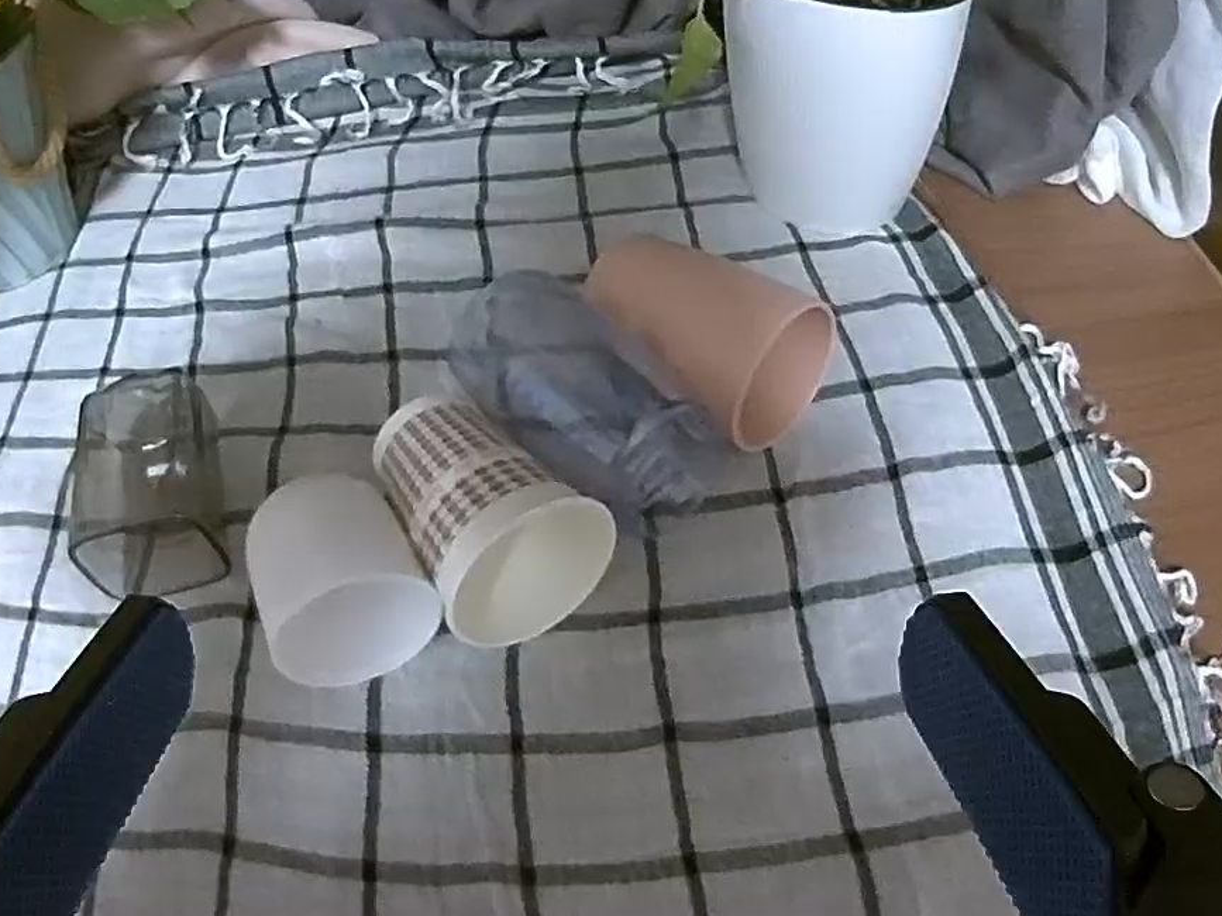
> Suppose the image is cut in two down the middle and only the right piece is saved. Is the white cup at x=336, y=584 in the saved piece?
no
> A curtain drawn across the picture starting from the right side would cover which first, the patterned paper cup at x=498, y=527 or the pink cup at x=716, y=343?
the pink cup
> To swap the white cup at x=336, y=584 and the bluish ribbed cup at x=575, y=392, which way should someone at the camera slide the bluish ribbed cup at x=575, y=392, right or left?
left
